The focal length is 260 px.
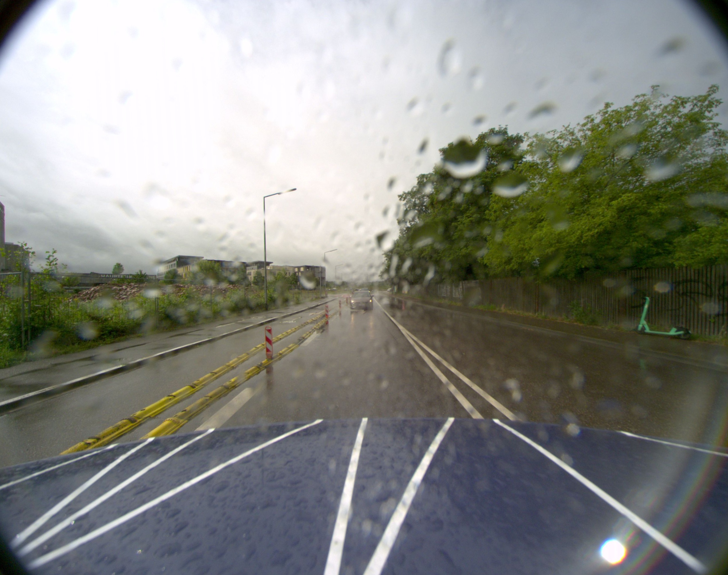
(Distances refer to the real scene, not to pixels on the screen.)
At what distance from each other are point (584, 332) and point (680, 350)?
8.74 ft

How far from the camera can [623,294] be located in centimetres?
893

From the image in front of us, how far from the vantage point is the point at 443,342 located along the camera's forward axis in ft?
26.4

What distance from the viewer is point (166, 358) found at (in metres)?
6.42

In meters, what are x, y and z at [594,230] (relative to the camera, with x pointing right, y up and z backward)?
(6.38, 1.67, -7.12)

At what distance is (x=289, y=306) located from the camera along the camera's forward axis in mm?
23505

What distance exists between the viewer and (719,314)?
664 cm

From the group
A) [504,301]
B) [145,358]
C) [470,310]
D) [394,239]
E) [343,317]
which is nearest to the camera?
[145,358]

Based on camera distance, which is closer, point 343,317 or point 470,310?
point 470,310

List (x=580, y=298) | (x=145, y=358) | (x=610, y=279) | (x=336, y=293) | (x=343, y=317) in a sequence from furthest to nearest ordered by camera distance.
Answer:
(x=336, y=293), (x=343, y=317), (x=580, y=298), (x=610, y=279), (x=145, y=358)

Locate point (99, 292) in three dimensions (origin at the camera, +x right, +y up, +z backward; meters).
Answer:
(-25.50, -0.16, -24.49)

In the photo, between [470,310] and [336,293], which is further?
[336,293]

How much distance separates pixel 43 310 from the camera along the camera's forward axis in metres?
6.74

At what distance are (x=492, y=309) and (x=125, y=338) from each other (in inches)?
695

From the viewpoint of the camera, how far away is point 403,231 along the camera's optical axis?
102ft

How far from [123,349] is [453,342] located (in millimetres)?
9715

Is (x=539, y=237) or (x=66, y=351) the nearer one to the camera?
(x=66, y=351)

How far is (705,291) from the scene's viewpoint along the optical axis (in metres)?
6.92

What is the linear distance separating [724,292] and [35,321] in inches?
679

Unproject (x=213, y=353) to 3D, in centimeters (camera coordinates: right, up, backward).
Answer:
(-427, -176, -720)

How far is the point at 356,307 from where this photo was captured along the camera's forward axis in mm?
19455

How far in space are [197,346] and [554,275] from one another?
46.1 feet

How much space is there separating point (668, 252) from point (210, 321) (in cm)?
1727
